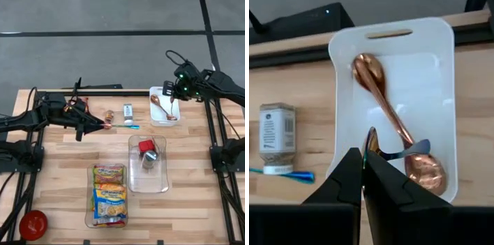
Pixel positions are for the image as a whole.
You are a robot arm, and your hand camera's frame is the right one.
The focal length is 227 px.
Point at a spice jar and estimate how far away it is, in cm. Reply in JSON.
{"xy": [278, 134], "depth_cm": 33.7}
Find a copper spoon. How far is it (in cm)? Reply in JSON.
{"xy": [387, 106], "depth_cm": 30.4}
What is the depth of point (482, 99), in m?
0.286
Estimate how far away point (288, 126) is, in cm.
35.5
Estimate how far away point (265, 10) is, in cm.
153.4
